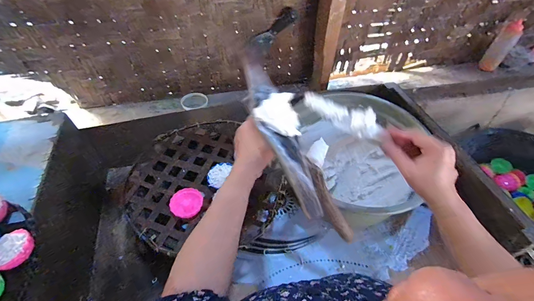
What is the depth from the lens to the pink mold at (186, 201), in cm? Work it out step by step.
Opposite edges: (169, 202), (203, 202)
Actual size across the line of sight ≈ 6.8 cm
Size in pixels = 203 - 169 = 34 px
Focal length ≈ 270 px
Depth = focal length * actual size / size in pixels = 270 * 6.8 / 34 = 54.0 cm
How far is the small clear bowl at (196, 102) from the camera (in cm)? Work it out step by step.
Opposite edges: (180, 103), (208, 98)
Actual size across the line of sight ≈ 9.7 cm
Size in pixels = sqrt((208 - 180)^2 + (103 - 98)^2) = 28 px
Depth = focal length * actual size / size in pixels = 270 * 9.7 / 28 = 93.5 cm
